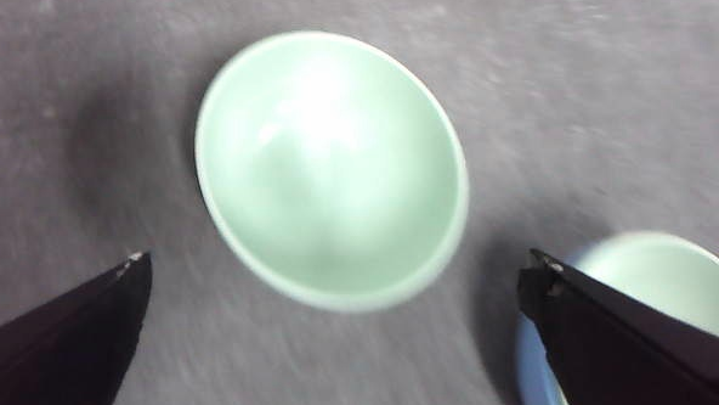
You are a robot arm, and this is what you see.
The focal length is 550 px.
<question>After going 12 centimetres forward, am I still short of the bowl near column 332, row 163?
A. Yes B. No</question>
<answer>A.</answer>
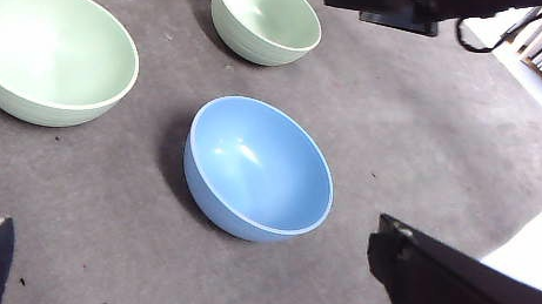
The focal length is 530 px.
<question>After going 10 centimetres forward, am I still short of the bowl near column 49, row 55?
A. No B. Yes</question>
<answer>B.</answer>
